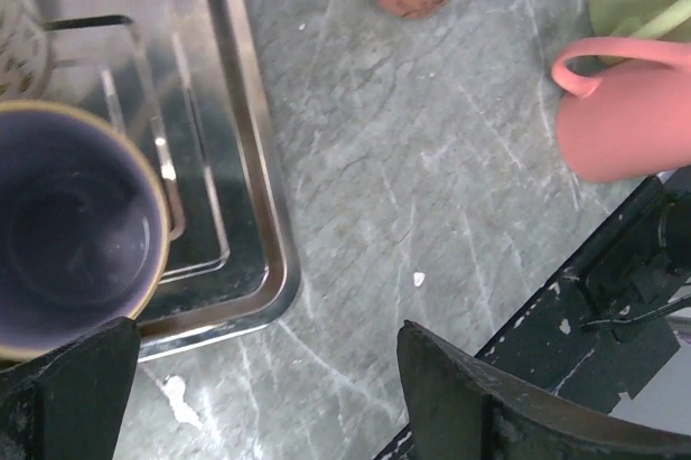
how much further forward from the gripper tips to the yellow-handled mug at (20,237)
approximately 96 millimetres
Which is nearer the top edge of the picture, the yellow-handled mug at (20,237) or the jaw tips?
the yellow-handled mug at (20,237)
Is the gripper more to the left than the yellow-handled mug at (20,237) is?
no
